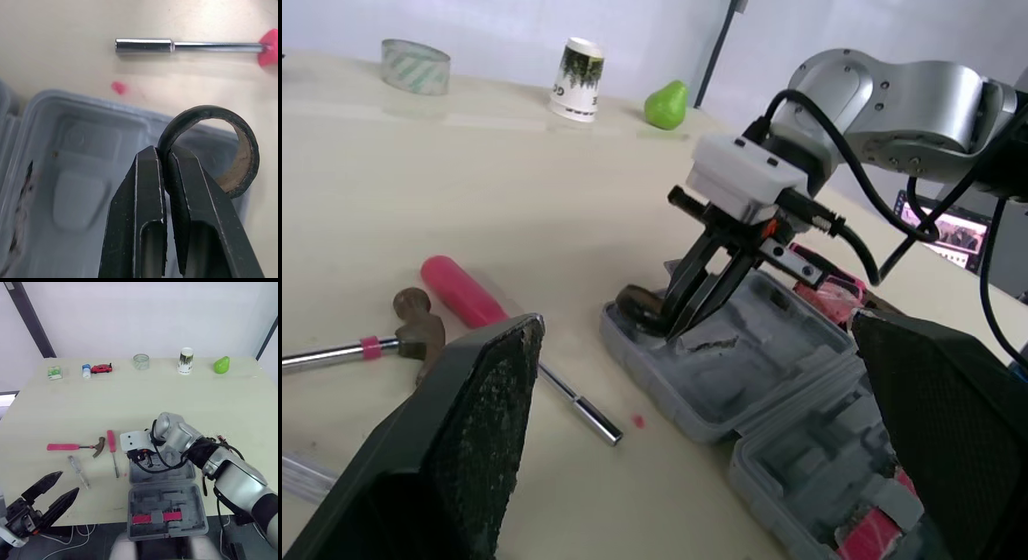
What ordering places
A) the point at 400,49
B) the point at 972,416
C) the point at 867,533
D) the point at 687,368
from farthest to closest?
1. the point at 400,49
2. the point at 687,368
3. the point at 867,533
4. the point at 972,416

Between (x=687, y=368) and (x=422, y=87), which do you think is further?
(x=422, y=87)

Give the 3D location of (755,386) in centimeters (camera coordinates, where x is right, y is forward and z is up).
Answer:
(6.2, 29.7, -6.8)

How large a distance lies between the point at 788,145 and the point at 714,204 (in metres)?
0.063

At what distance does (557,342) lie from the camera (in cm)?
27.7

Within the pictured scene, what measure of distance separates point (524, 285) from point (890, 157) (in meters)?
0.245

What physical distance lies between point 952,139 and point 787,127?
8.7 cm

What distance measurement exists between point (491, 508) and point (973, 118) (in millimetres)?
296

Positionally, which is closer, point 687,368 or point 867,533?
point 867,533

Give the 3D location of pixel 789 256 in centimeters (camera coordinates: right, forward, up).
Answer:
(7.5, 26.6, 1.5)

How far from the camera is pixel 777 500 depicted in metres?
0.218

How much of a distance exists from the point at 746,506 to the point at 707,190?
0.541ft

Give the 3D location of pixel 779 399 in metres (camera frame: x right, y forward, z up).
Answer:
(0.073, 0.284, -0.073)

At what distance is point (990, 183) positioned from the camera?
0.857ft

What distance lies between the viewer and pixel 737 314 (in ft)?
1.184

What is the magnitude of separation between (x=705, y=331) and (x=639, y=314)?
64mm

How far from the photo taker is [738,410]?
27.3cm

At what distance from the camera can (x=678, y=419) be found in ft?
0.832

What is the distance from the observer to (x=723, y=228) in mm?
270

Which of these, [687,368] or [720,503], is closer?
[720,503]

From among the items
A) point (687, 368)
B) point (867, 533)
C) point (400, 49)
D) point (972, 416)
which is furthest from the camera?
point (400, 49)

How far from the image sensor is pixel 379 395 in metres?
0.208

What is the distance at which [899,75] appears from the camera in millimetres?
258
